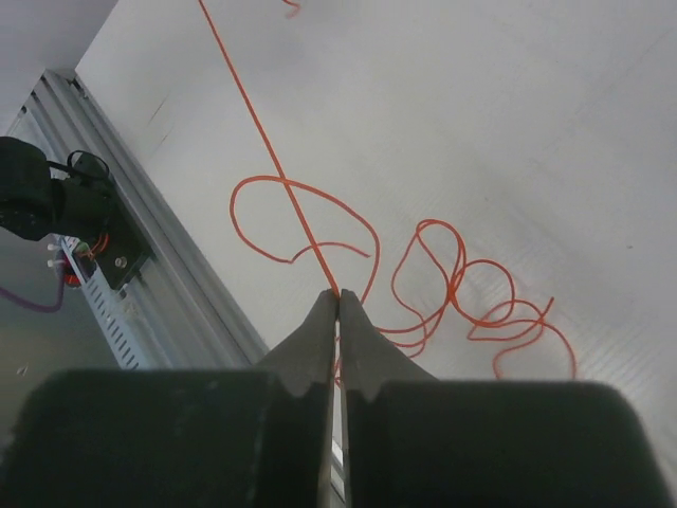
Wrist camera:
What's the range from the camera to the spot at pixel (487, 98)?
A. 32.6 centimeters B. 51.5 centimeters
A.
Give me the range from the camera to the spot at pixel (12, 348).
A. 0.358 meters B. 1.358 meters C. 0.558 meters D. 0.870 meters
C.
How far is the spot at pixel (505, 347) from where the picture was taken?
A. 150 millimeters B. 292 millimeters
B.
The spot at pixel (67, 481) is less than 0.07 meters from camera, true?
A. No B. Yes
B.
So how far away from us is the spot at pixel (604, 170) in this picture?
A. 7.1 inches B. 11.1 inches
B.
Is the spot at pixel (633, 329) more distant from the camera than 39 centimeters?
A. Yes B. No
B.
